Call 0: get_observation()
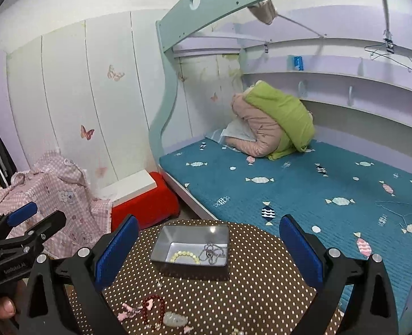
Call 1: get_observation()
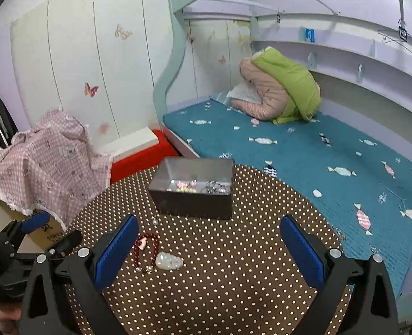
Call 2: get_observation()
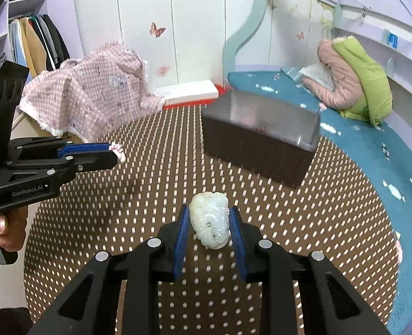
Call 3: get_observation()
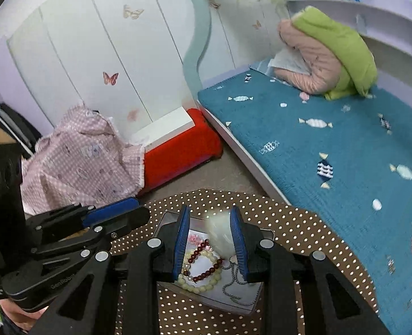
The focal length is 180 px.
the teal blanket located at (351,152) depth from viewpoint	0.53 m.
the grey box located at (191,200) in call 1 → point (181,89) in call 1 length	1.42 m.
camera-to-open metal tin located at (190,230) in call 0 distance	0.35 m.
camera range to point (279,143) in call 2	0.17 m.
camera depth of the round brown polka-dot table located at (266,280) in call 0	0.27 m.
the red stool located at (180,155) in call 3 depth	1.20 m.
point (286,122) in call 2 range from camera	0.19 m.
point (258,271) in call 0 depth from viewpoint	0.29 m.
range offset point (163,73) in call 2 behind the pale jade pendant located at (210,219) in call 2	1.13 m.
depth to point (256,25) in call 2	1.01 m.
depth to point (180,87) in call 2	1.25 m.
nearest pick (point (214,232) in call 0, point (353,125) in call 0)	Point (214,232) in call 0.
